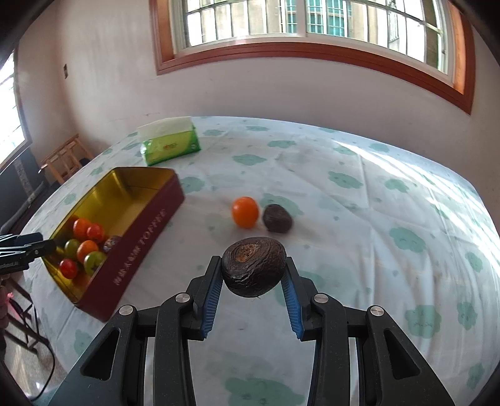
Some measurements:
What would you say the width of the dark wrinkled fruit located at (254, 264) is? I'd say 3.6 centimeters.
What would you say the width of the red tomato located at (245, 209) is? I'd say 3.2 centimeters.
Where along the depth axis is the green tomato located at (94, 258), counting from the camera? The green tomato located at (94, 258) sits about 17.7 centimeters away.
Who's farther from the camera here, the dark wrinkled fruit located at (254, 264) or the red tomato located at (245, 209)? That would be the red tomato.
